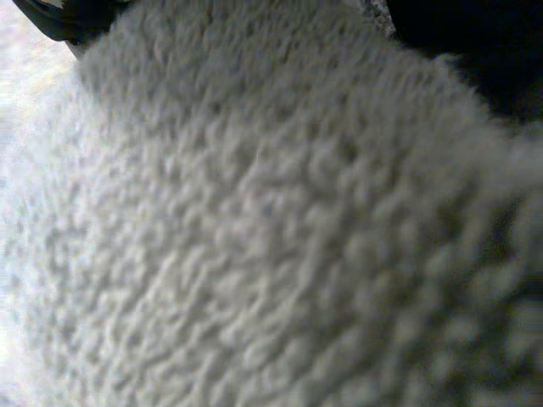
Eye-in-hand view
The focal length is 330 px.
**Question:** Distance of the spot at (2,101) from the lens? Tell me briefly.
**Answer:** The camera is 397 mm from the spot at (2,101).

**Question:** Give me the range from the camera to the spot at (25,99). Tell me briefly.
**Answer:** It's 402 mm away.

**Question:** How far back from the lens is the spot at (67,53)? Tell me briefly.
**Answer:** I'd say 403 mm.

**Question:** distance camera the spot at (19,106)
Tell me briefly.
**Answer:** Roughly 403 mm from the viewpoint.

**Question:** Measure the spot at (67,53) to the spot at (2,101), straight line. Tell me briefly.
**Answer:** Around 95 mm.

